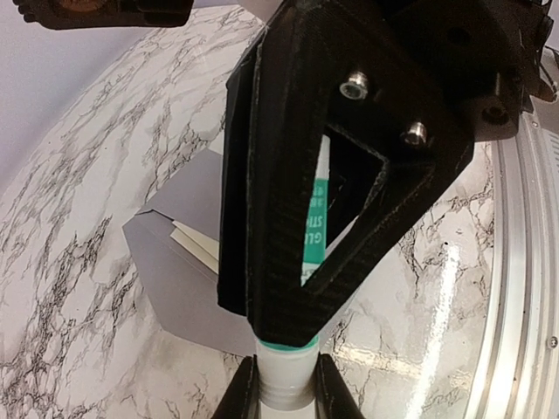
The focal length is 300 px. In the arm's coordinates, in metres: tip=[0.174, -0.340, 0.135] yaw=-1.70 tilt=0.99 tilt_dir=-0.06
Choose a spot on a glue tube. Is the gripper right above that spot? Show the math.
Glue tube: pixel (286, 367)
Spot straight below the gripper: (287, 368)
Gap right in the picture ≈ 0.002 m
Gap up in the picture ≈ 0.000 m
Picture right, in the arm's axes = (cos(yaw), sin(yaw)) = (cos(-1.70), sin(-1.70)) = (-0.129, -0.992)
Picture up, in the arm's axes = (-sin(yaw), cos(yaw)) = (0.992, -0.129)
Move = gap right × picture right + gap up × picture up = 0.002 × (-0.129, -0.992) + 0.000 × (0.992, -0.129) = (0.000, -0.002) m
Goal = tip + move = (0.174, -0.340) + (0.000, -0.002) = (0.174, -0.342) m
Distance to move = √(0.000² + (-0.002)²) = 0.002 m
Lined up (within 0.02 m)? 0.002 < 0.02, so yes
